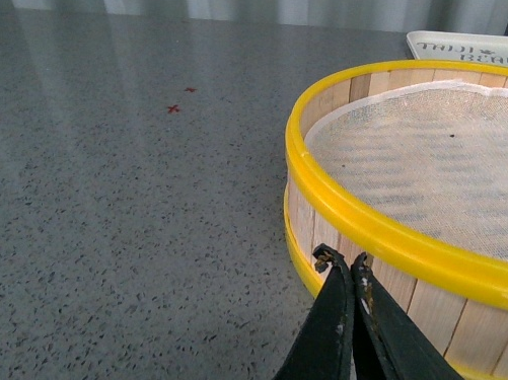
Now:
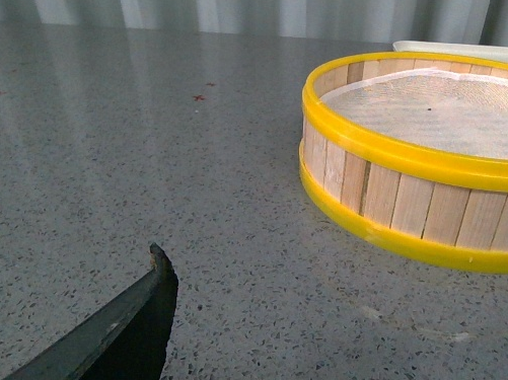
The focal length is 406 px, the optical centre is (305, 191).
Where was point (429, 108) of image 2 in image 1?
[452, 135]
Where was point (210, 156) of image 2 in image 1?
[174, 198]
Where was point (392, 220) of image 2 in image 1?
hidden
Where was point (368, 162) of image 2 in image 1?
[370, 255]
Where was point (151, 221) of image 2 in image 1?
[80, 309]
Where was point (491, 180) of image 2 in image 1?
out of view
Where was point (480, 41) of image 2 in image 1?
[507, 26]
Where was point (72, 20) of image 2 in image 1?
[46, 4]
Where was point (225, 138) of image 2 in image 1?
[197, 169]
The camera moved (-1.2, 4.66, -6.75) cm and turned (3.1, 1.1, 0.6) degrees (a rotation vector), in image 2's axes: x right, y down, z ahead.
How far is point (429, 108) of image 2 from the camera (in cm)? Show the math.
Same point in image 1: (452, 135)
Lens distortion: small
With the camera's turn undone = (452, 135) rotated by (-3.1, -1.1, -0.6) degrees = (442, 156)
Parallax in y = 156 - 108 = 48 px
Pixels from centre = 156 - 191 = -35 px
Depth = (focal length * move down - pixels from centre * move ahead) / parallax = (406 * 4.66 - (-35) * (-6.75)) / 48 = (1891.96 - 236.25) / 48 = 1655.71 / 48 = 34.5 cm
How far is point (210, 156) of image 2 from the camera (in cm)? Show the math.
Same point in image 1: (174, 198)
Lens distortion: small
With the camera's turn undone = (174, 198) rotated by (-3.1, -1.1, -0.6) degrees = (165, 222)
Parallax in y = 222 - 156 = 66 px
Pixels from centre = 222 - 191 = 31 px
Depth = (focal length * move down - pixels from centre * move ahead) / parallax = (406 * 4.66 - 31 * (-6.75)) / 66 = (1891.96 - (-209.25)) / 66 = 2101.21 / 66 = 31.8 cm
